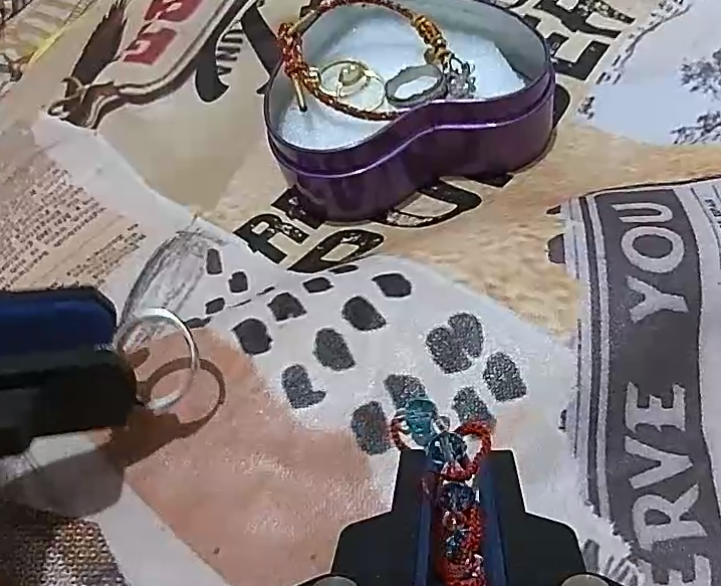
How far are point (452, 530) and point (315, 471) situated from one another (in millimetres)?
32

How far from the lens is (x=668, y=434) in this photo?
0.396 ft

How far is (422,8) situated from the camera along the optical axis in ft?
0.750

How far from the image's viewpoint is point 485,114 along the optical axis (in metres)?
0.194

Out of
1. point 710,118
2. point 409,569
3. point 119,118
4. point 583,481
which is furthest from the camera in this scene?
point 119,118

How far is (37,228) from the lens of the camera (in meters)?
0.226

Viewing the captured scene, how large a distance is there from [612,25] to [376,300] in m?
0.187

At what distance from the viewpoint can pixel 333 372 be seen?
138mm

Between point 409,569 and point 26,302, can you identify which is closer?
point 409,569

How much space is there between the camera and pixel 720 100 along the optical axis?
203 millimetres

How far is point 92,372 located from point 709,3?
307 millimetres

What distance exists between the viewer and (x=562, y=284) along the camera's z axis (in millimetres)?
138

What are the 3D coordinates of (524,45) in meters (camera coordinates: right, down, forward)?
(0.056, -0.089, 0.204)

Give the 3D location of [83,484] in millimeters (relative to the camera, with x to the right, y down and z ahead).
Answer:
(-65, 43, 128)

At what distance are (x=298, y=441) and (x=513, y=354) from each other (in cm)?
5.0

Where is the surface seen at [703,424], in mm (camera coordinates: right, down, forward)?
(76, 29, 120)

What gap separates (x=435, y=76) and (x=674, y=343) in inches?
5.04

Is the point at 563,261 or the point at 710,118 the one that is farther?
the point at 710,118

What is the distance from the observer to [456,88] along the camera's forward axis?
20.4cm

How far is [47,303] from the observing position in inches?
4.88

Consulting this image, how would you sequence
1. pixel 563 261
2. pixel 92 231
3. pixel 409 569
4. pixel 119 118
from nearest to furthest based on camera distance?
pixel 409 569 < pixel 563 261 < pixel 92 231 < pixel 119 118

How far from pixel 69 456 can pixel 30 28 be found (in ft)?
2.631

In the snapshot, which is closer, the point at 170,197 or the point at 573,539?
the point at 573,539
